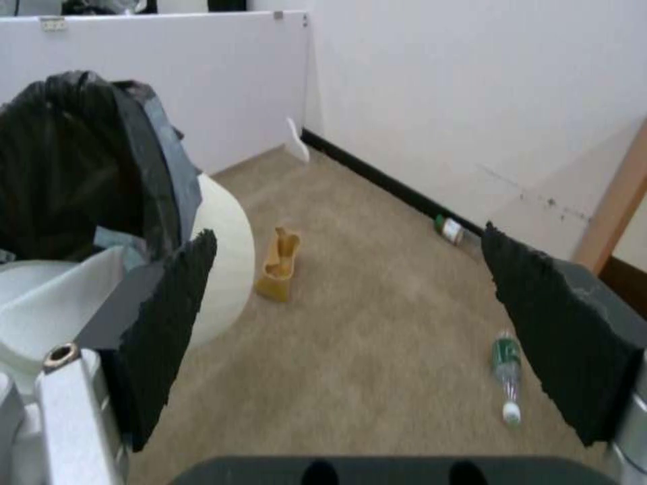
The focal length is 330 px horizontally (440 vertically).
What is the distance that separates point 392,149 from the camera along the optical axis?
1256mm

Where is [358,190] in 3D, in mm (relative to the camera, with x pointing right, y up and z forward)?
(136, 158, 1295)

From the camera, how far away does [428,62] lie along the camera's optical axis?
107.1 cm

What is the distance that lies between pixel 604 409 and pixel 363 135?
130.2cm

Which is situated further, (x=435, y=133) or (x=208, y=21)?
(x=435, y=133)

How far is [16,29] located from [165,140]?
0.639 m

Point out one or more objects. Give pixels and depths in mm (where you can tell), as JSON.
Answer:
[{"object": "bin", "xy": [222, 256]}, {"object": "bottle", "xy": [509, 378], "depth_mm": 732}, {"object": "paper bag", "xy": [280, 262], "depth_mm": 861}]

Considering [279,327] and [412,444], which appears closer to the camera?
[412,444]

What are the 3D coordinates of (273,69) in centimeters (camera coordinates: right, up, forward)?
(-19.4, 50.8, 126.1)

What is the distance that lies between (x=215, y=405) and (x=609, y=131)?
106.6cm

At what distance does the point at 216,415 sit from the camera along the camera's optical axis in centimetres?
63.6

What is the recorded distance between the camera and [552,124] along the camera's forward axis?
903mm

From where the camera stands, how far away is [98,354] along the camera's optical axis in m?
0.070

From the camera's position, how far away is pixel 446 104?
3.523ft

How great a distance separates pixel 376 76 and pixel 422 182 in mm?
339

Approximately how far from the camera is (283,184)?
125.5cm

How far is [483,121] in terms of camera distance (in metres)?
1.017

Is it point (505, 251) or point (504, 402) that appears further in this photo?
point (504, 402)
